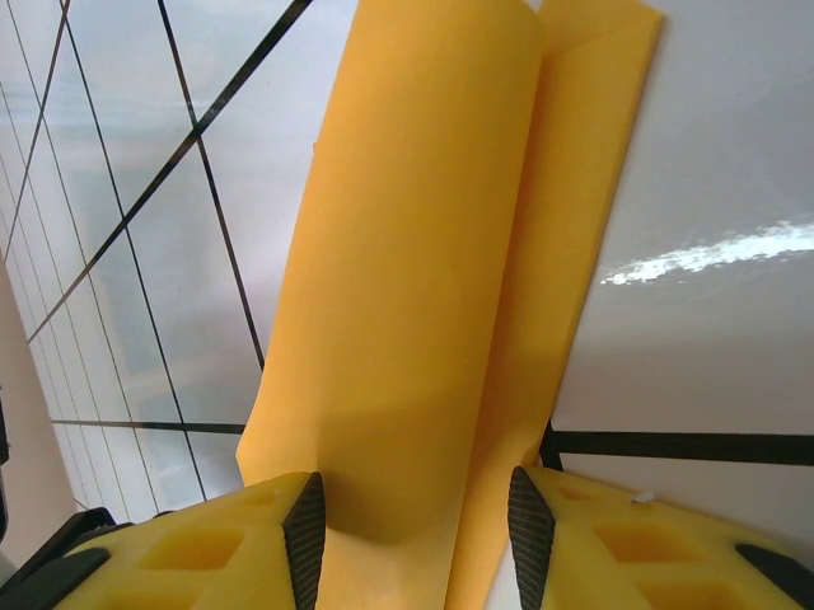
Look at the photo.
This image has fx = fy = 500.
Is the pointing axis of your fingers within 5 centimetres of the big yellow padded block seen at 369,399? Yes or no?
Yes
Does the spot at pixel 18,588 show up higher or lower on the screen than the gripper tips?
In the image, the spot at pixel 18,588 appears lower than the gripper tips.
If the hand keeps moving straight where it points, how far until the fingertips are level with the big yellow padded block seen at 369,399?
The big yellow padded block seen at 369,399: 0.5 centimetres.
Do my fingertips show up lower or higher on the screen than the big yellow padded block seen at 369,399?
The fingertips are lower in the image.
